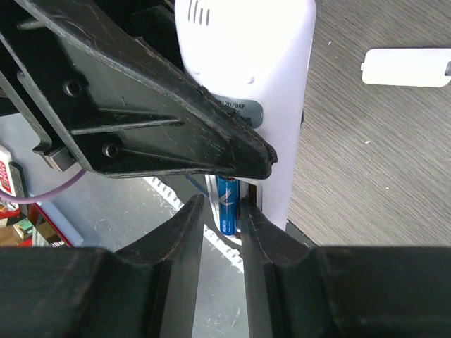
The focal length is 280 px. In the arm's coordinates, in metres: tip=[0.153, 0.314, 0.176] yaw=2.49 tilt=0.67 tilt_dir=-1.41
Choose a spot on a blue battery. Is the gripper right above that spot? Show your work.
Blue battery: pixel (227, 186)
Spot straight below the gripper: (221, 202)
Offset right in the image ≈ 0.010 m
Offset up in the image ≈ 0.018 m
Image right, in the arm's axes = (cos(yaw), sin(yaw)) = (cos(2.49), sin(2.49)) = (-0.795, 0.606)
Image up, in the arm's axes = (-sin(yaw), cos(yaw)) = (-0.606, -0.795)
Move = offset right · image right + offset up · image up = 0.010 · (-0.795, 0.606) + 0.018 · (-0.606, -0.795) = (-0.019, -0.008) m
Target = tip + move = (0.153, 0.314) + (-0.019, -0.008) = (0.134, 0.306) m
Distance to move = √((-0.019)² + (-0.008)²) = 0.021 m
Lined up (within 0.02 m)? 0.021 ≥ 0.02, so no
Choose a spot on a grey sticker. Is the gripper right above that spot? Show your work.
Grey sticker: pixel (249, 109)
Spot straight below the gripper: (221, 202)
Offset right in the image ≈ 0.028 m
Offset up in the image ≈ 0.059 m
Image right, in the arm's axes = (cos(yaw), sin(yaw)) = (cos(2.49), sin(2.49)) = (-0.795, 0.606)
Image up, in the arm's axes = (-sin(yaw), cos(yaw)) = (-0.606, -0.795)
Move = offset right · image right + offset up · image up = 0.028 · (-0.795, 0.606) + 0.059 · (-0.606, -0.795) = (-0.058, -0.030) m
Target = tip + move = (0.153, 0.314) + (-0.058, -0.030) = (0.095, 0.284) m
Distance to move = √((-0.058)² + (-0.030)²) = 0.065 m
Lined up (within 0.02 m)? 0.065 ≥ 0.02, so no
